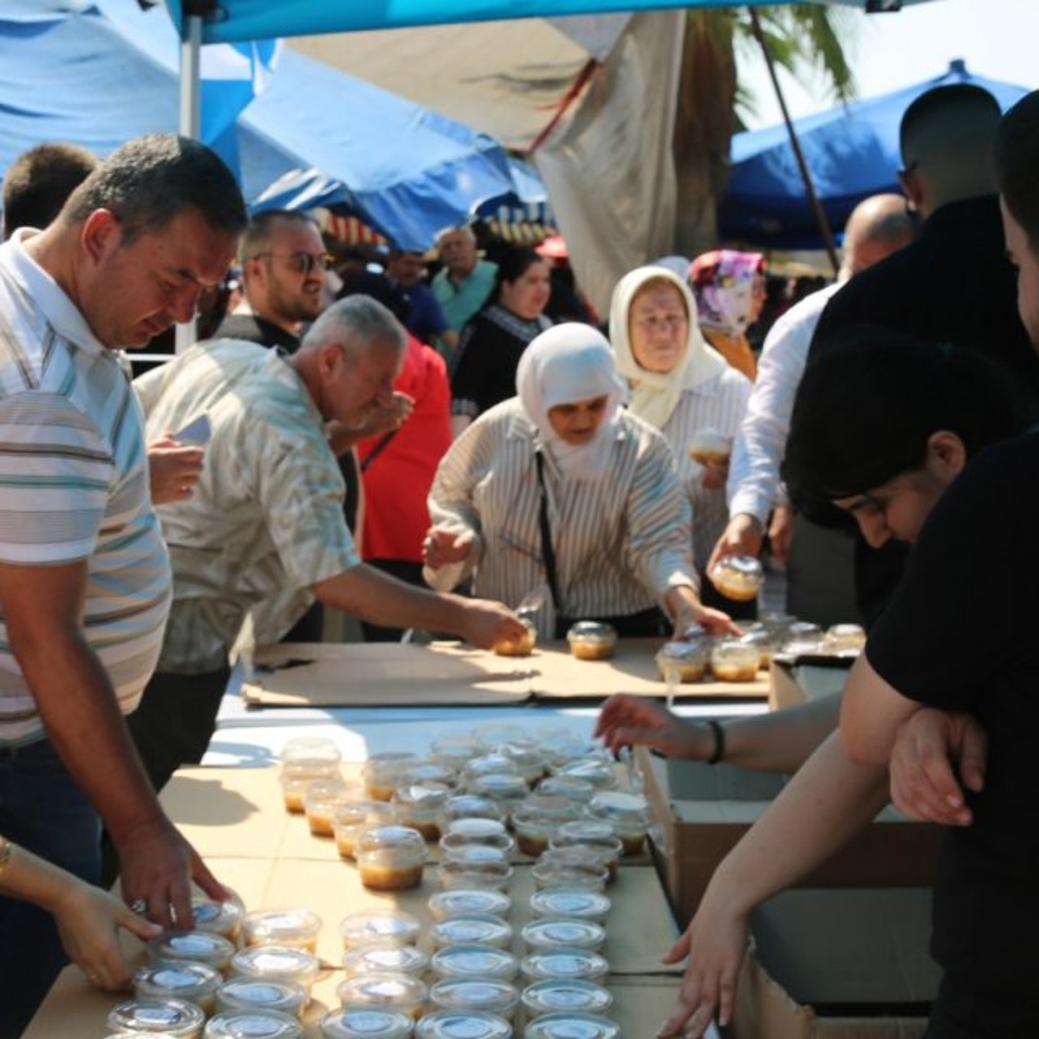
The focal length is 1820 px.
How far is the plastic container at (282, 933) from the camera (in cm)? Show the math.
Endpoints: (244, 926), (319, 932)
Real size ≈ 8.6 cm
Size in the image = √((319 - 244)² + (932 - 926)²) = 75 px
Distance from the camera = focal length × real size / size in the image = 1820 × 8.6 / 75 = 208.7 cm
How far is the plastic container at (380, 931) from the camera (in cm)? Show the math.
Endpoints: (340, 930), (420, 926)
Real size ≈ 9.2 cm
Size in the image = √((420 - 340)² + (930 - 926)²) = 80 px
Distance from the camera = focal length × real size / size in the image = 1820 × 9.2 / 80 = 209.3 cm
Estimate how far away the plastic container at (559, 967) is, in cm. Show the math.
Endpoints: (520, 966), (609, 967)
Real size ≈ 9.3 cm
Size in the image = √((609 - 520)² + (967 - 966)²) = 89 px
Distance from the camera = focal length × real size / size in the image = 1820 × 9.3 / 89 = 190.2 cm
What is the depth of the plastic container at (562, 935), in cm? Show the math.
Endpoints: (519, 935), (606, 936)
Real size ≈ 9.7 cm
Size in the image = √((606 - 519)² + (936 - 935)²) = 87 px
Distance from the camera = focal length × real size / size in the image = 1820 × 9.7 / 87 = 202.9 cm
